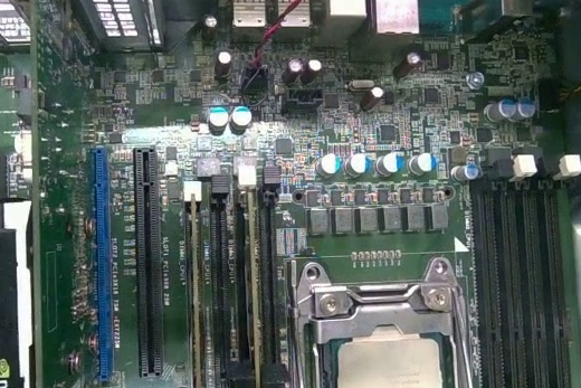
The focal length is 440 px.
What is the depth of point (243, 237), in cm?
18.2
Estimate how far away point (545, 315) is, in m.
0.190
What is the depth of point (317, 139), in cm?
18.9
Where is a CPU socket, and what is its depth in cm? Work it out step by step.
Position in the image: (390, 374)
Edge pixels: (291, 356), (467, 352)
Span in pixels = √((467 - 291)² + (356 - 352)²) = 176 px
Actual span ≈ 7.4 cm
Distance from the camera = focal length × actual span / span in pixels = 440 × 7.4 / 176 = 18.5 cm
